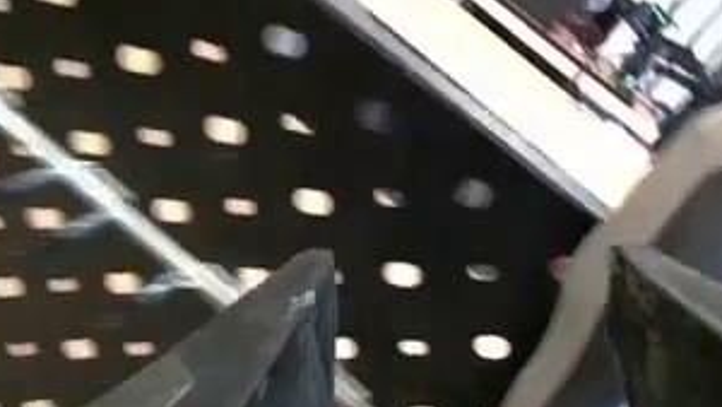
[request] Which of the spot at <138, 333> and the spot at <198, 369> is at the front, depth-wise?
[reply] the spot at <198, 369>
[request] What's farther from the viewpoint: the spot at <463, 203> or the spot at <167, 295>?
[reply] the spot at <167, 295>
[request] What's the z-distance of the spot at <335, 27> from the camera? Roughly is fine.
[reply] 16cm
